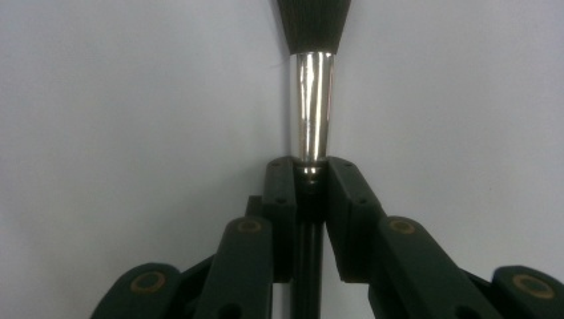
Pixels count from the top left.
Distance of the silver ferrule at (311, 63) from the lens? Its depth is about 8 cm.
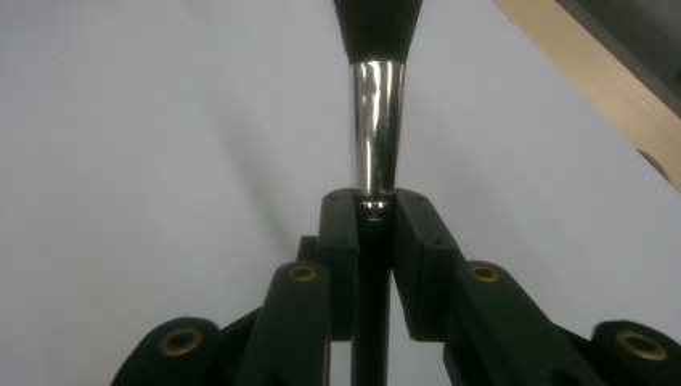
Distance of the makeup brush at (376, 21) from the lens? Its depth is about 8 cm.
